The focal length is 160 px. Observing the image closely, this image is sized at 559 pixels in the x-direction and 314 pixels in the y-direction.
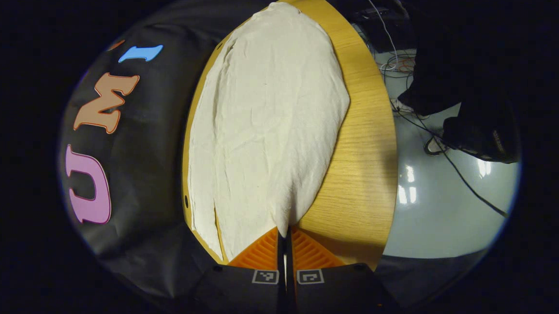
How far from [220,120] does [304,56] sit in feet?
0.64

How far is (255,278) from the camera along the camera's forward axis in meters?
0.06

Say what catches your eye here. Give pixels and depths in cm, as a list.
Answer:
- table (365, 146): 10.4 cm
- white trousers (269, 117): 17.5 cm

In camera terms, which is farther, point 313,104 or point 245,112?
point 245,112

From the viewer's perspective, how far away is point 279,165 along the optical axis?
5.91 inches

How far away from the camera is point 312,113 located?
12.8cm

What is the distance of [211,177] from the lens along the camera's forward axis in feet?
0.93

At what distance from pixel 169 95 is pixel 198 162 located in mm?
466

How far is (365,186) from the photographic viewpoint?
0.10 m

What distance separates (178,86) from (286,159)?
72.6 centimetres

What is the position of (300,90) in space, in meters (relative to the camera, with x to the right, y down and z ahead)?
(0.020, -0.076, 0.141)

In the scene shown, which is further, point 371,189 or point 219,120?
point 219,120

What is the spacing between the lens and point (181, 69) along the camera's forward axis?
0.54 metres

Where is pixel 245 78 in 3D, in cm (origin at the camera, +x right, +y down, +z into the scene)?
(-6.0, -15.3, 22.8)

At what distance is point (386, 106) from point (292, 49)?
0.15 meters

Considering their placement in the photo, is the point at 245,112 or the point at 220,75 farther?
the point at 220,75

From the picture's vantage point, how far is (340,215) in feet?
0.37

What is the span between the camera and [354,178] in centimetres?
10.9
